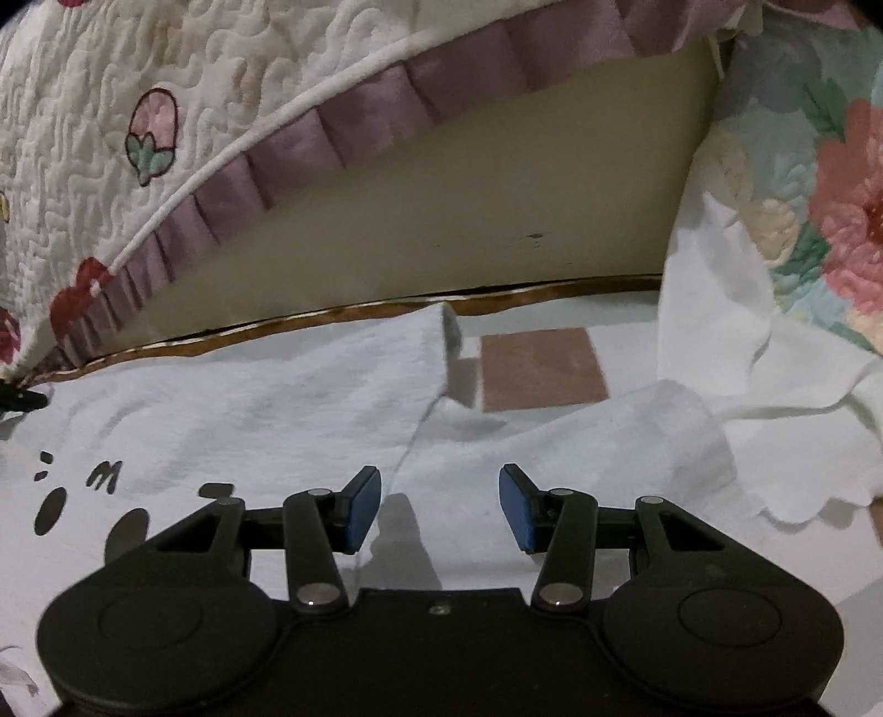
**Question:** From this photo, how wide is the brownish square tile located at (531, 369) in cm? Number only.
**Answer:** 7

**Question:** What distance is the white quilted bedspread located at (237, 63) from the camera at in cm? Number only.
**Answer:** 18

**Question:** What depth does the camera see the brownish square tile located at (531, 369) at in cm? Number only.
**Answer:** 23

